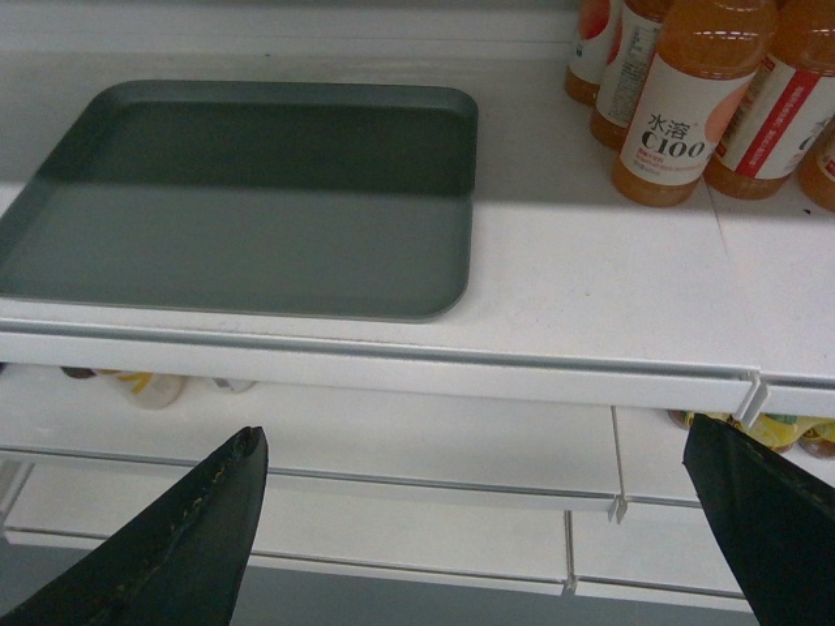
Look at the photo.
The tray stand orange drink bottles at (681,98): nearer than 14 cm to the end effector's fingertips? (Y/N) N.
